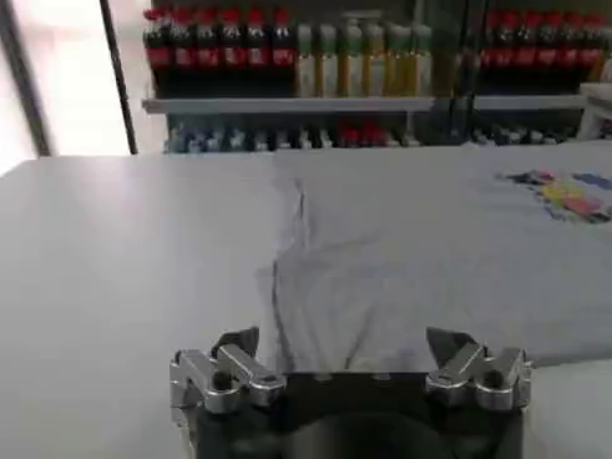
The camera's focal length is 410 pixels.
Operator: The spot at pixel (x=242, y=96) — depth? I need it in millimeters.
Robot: 1236 millimeters
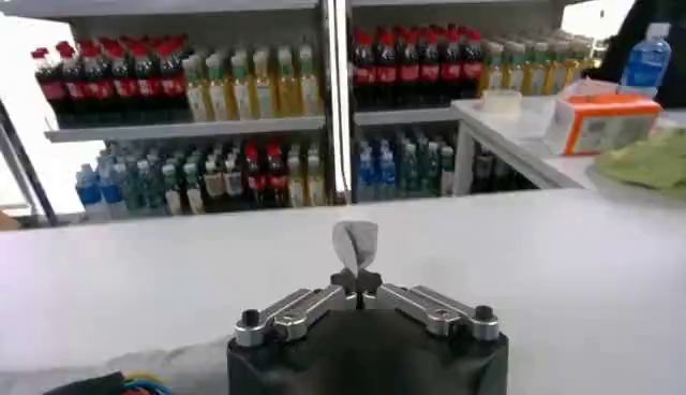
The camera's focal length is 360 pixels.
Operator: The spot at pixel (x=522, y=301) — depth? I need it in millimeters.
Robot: 328 millimeters
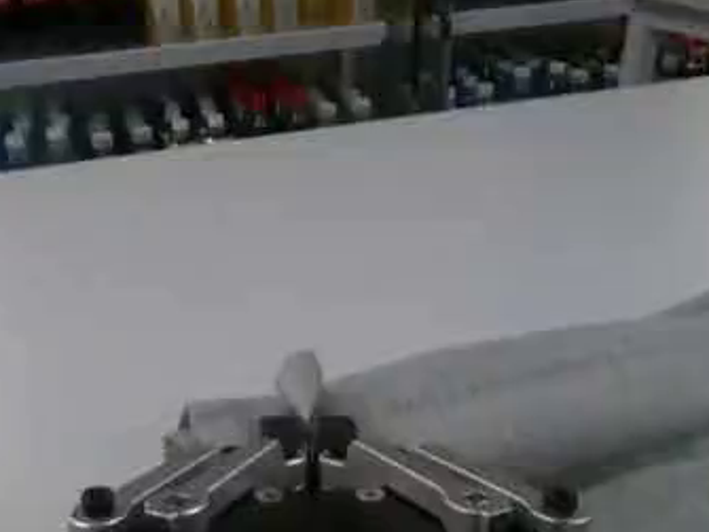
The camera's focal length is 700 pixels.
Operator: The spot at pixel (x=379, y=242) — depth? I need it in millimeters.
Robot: 393 millimeters
